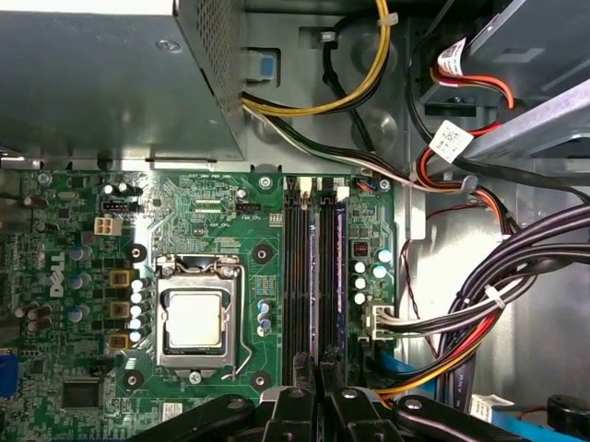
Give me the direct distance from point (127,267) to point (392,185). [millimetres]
167 mm.
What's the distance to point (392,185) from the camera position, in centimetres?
22.5 cm.
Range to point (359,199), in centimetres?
22.4 cm.
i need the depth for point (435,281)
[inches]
9.4 in.
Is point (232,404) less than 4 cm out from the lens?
No.
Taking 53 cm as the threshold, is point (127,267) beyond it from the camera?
No.
